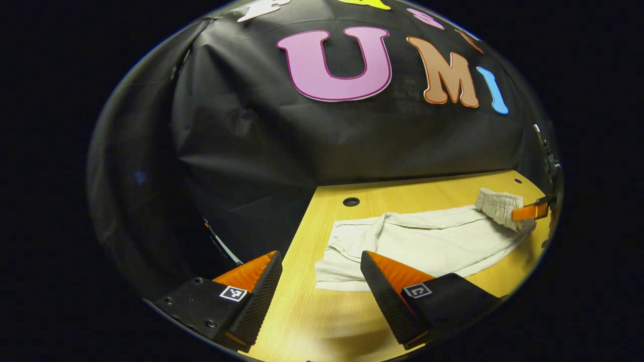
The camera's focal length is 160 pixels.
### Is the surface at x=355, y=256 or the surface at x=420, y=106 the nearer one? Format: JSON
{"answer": "surface at x=355, y=256"}

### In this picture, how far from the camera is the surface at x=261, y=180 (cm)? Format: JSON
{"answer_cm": 54.2}

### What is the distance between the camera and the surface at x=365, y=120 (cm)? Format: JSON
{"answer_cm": 41.4}

